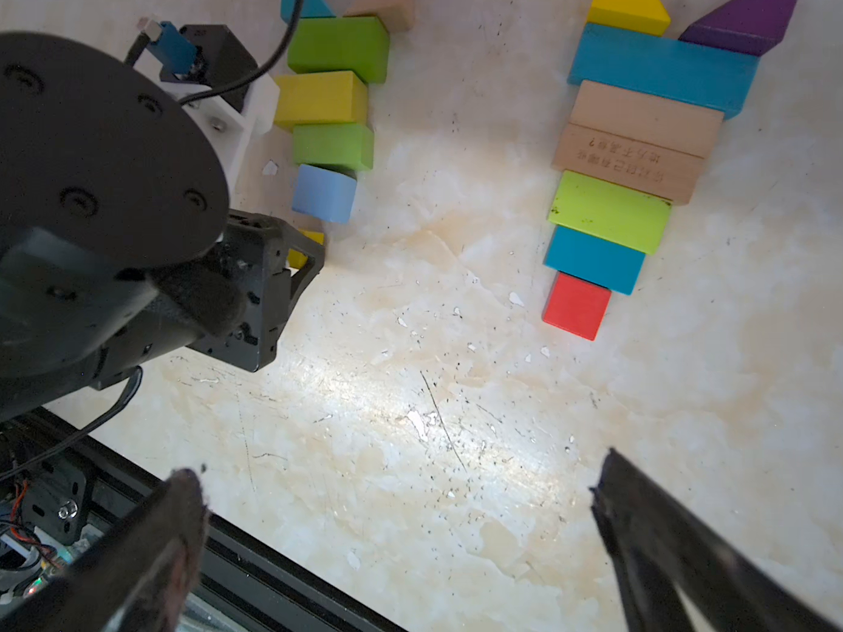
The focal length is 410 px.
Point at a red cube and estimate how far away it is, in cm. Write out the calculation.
Pixel: (577, 306)
Opposite edges: (566, 331), (586, 281)
Size in pixels = sqrt((586 - 566)^2 + (331 - 281)^2) = 54 px
True size ≈ 3.0 cm
Distance = focal length * true size / size in pixels = 410 * 3.0 / 54 = 22.8 cm
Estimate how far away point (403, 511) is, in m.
0.288
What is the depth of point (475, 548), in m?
0.274
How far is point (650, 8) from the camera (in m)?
0.216
